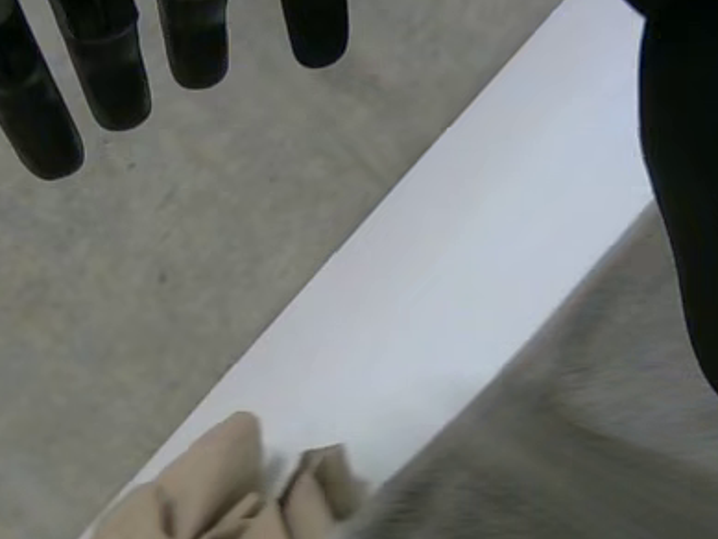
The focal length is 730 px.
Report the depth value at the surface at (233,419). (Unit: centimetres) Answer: Roughly 39.5 cm
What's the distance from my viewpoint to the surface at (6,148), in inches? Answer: Roughly 22.7 in
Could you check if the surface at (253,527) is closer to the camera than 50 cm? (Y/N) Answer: Y
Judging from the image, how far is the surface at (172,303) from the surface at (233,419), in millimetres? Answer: Roughly 263 mm
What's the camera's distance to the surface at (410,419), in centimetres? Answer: Roughly 37.0 cm
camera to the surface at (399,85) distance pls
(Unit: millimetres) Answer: Roughly 680 mm
